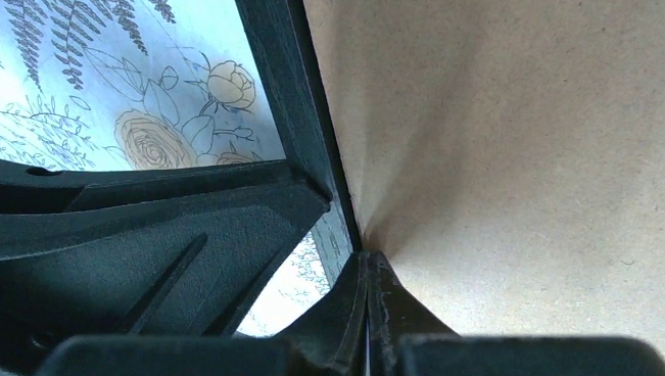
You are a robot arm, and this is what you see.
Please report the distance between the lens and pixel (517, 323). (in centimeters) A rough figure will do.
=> 15cm
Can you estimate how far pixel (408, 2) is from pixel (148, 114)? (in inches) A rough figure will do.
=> 4in
